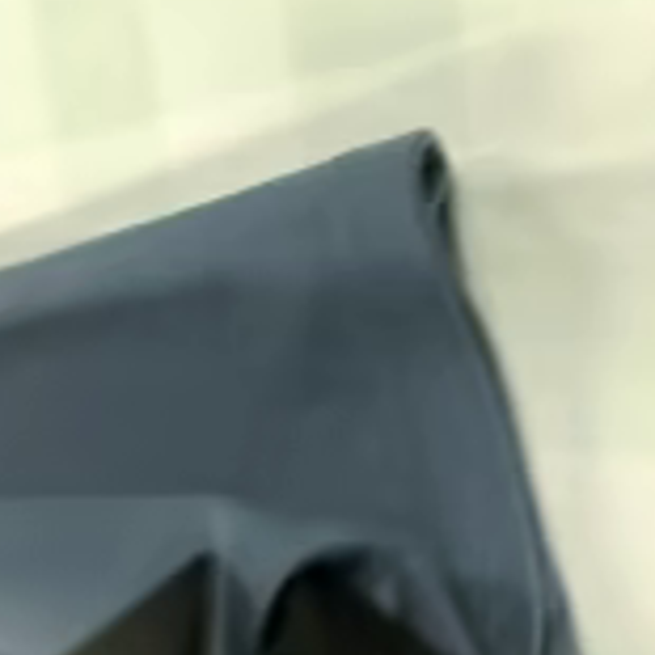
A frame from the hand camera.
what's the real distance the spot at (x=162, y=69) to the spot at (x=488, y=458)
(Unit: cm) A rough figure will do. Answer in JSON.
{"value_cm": 12}
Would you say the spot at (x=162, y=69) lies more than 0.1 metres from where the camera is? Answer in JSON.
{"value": true}
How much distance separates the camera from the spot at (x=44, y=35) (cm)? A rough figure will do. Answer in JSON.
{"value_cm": 25}
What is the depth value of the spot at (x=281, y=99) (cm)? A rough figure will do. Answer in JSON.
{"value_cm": 22}
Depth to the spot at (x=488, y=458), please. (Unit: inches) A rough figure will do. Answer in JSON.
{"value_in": 8}
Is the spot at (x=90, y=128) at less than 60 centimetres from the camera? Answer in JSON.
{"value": true}
